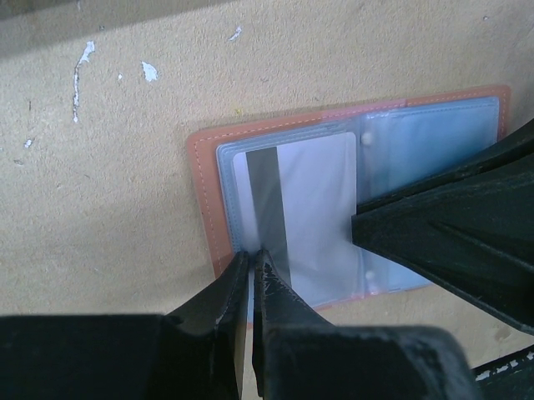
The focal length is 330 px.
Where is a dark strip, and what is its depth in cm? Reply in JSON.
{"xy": [264, 172], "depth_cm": 14.3}
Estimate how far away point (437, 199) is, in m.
0.13
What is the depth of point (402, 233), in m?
0.14
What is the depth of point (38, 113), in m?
0.12
